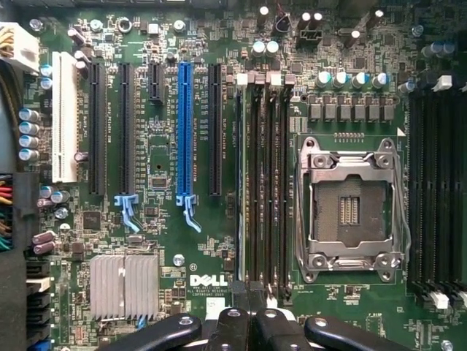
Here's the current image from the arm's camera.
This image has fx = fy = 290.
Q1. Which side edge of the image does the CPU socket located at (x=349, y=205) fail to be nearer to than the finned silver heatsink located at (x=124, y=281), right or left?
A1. Left

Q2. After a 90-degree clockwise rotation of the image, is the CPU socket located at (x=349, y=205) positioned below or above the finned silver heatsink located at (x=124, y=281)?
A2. Below

